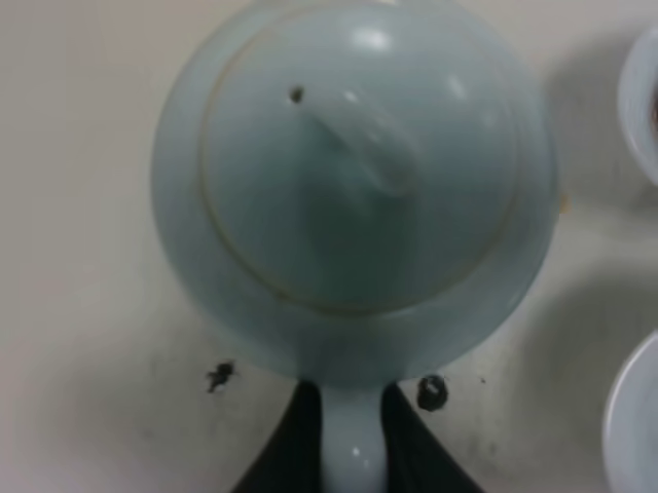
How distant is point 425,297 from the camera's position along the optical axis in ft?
0.599

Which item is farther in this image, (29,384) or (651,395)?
(29,384)

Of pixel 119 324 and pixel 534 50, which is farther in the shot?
pixel 119 324

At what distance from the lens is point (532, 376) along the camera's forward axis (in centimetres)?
17.4

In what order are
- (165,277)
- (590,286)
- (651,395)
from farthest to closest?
1. (165,277)
2. (590,286)
3. (651,395)

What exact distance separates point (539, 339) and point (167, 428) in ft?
0.422

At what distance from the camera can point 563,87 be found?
0.613ft

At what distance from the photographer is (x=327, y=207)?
187 millimetres

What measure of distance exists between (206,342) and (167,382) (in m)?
0.021

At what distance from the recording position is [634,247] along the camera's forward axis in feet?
0.558

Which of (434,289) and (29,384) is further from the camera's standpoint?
(29,384)

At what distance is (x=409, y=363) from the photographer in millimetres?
184

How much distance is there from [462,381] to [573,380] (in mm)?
30

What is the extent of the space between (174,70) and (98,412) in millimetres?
135

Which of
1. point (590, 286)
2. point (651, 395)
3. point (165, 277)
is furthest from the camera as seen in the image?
point (165, 277)

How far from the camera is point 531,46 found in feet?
0.635

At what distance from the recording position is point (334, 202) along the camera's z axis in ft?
0.611

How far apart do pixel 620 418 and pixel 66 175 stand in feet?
0.742

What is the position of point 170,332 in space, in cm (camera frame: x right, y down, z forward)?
(-5.7, 3.2, 22.7)

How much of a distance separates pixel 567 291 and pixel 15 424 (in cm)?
20.9

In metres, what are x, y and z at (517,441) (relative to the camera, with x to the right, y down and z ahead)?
(0.052, 0.054, 0.172)

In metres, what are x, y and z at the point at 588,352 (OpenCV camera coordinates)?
(0.070, 0.029, 0.170)

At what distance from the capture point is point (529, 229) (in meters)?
0.180
